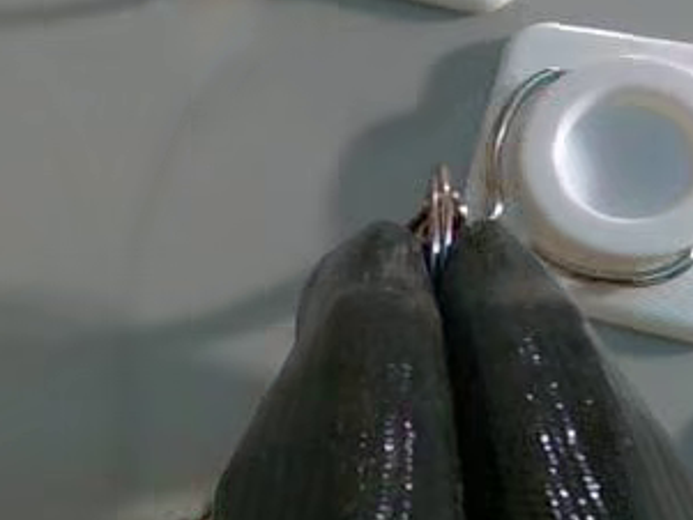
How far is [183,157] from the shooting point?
0.482 ft

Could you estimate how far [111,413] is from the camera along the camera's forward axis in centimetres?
13.6

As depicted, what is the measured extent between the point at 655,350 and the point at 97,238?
0.273 feet

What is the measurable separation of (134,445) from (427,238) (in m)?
0.055

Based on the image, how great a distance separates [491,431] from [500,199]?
0.073 m

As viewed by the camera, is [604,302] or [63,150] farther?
[63,150]

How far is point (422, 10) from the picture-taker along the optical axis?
0.487 ft

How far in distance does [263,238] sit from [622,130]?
5.4cm

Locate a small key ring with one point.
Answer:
(436,212)

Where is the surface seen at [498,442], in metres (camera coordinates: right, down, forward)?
(0.010, 0.012, 0.065)

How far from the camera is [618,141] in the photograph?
0.429 ft

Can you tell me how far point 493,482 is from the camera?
6.3cm

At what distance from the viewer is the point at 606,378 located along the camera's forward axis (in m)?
0.069

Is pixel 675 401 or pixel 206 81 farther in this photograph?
pixel 206 81

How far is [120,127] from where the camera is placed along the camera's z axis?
151 millimetres

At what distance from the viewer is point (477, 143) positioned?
14.0 centimetres

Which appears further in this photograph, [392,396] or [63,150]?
[63,150]

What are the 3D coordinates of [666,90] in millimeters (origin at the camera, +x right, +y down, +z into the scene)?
(45, -24, 131)
